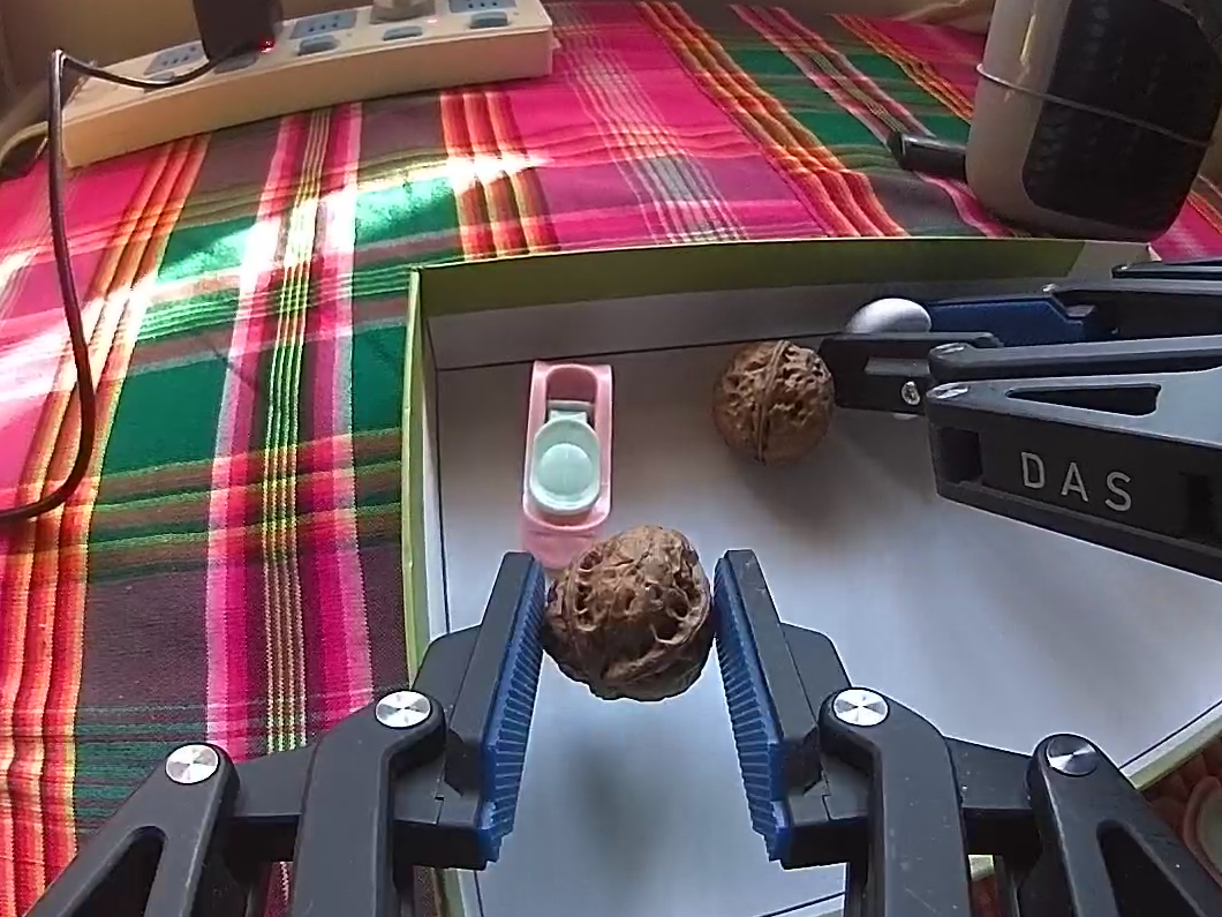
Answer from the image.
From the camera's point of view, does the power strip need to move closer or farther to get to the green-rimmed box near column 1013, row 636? closer
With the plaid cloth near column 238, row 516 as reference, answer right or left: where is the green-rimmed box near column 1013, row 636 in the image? right
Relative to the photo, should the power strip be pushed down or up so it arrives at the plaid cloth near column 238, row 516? down
